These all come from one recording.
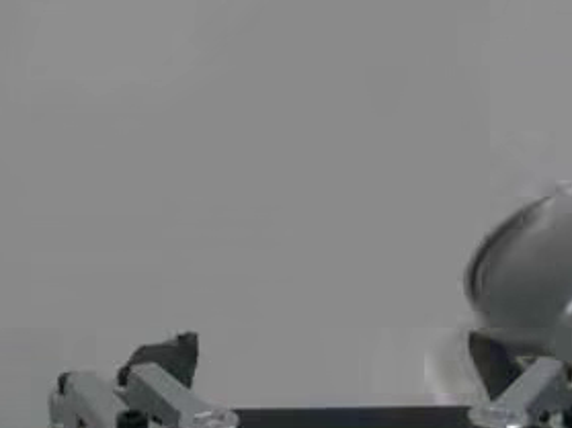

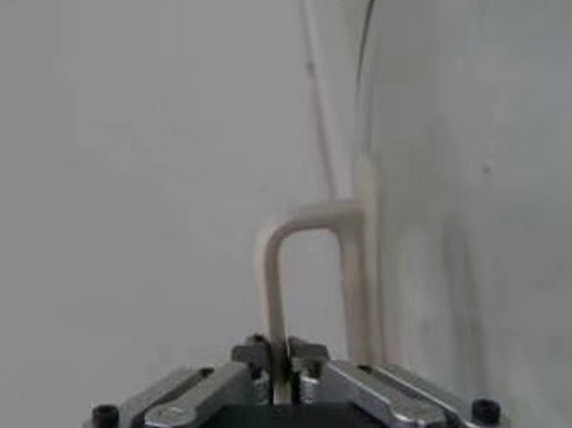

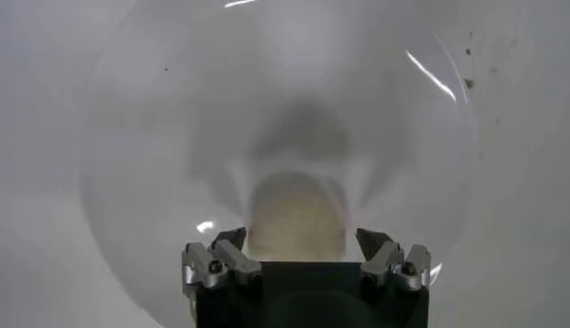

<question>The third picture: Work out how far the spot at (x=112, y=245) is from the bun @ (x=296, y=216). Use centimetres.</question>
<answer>My estimate is 14.3 cm.</answer>
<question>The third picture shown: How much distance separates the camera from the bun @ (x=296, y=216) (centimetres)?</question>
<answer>Approximately 24.3 cm.</answer>
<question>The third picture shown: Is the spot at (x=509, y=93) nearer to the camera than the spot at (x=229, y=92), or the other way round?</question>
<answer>That would be the spot at (x=229, y=92).</answer>
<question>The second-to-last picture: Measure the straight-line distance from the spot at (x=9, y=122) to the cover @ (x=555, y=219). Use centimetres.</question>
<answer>Roughly 52.9 cm.</answer>
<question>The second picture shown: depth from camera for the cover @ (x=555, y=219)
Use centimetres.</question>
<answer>The depth is 15.2 cm.</answer>
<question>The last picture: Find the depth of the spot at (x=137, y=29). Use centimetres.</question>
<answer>The depth is 22.1 cm.</answer>
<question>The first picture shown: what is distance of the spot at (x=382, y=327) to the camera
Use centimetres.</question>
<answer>Somewhere near 63.5 cm.</answer>
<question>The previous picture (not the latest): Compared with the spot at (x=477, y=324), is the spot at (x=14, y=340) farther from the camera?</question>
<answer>Yes.</answer>
